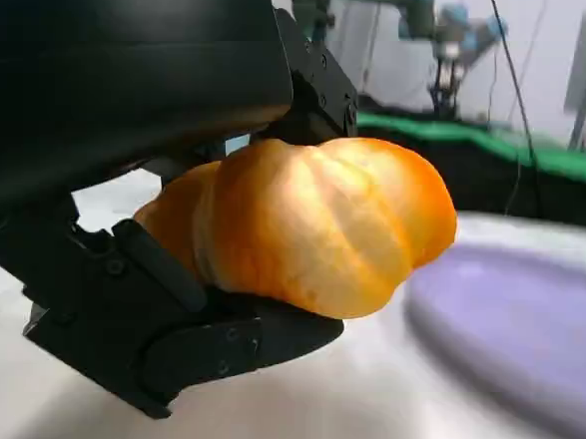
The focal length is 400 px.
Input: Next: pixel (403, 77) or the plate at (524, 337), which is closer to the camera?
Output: the plate at (524, 337)
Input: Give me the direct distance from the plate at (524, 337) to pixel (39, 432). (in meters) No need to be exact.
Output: 0.24 m
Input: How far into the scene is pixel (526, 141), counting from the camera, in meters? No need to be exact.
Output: 0.76 m
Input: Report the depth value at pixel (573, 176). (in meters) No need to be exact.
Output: 0.72 m
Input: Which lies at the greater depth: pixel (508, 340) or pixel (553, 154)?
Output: pixel (553, 154)
